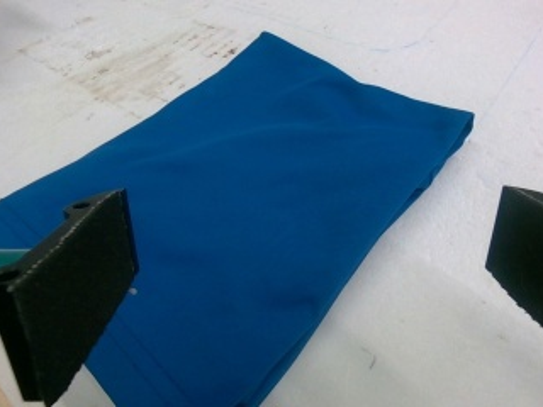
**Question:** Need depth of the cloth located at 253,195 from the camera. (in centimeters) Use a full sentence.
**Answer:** From the viewpoint of this photo, the cloth located at 253,195 is 19 cm away.

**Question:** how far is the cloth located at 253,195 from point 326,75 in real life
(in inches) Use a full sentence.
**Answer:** distance from point 326,75 to the cloth located at 253,195 is roughly 4 in

